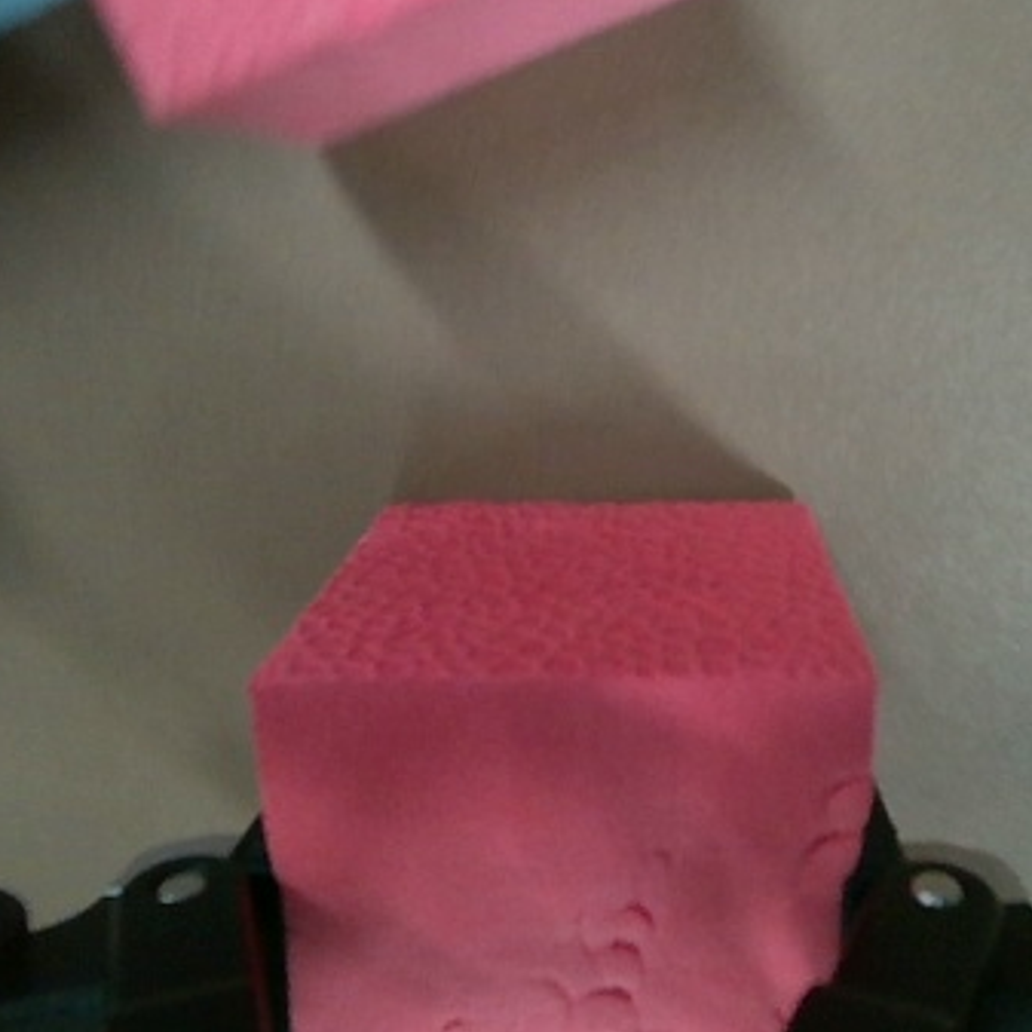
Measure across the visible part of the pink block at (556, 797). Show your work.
Real size ≈ 5.9 cm
Edge pixels: (264, 797), (868, 797)
Size in the image = 868 − 264 = 604 px
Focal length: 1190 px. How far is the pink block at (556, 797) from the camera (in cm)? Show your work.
Depth = focal length × real size / size in the image = 1190 × 5.9 / 604 = 11.6 cm
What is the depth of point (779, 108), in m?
0.164
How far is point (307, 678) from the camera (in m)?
0.112
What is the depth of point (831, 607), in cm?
13.1
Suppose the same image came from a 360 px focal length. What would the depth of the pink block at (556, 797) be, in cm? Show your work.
Depth = focal length × real size / size in the image = 360 × 5.9 / 604 = 3.5 cm
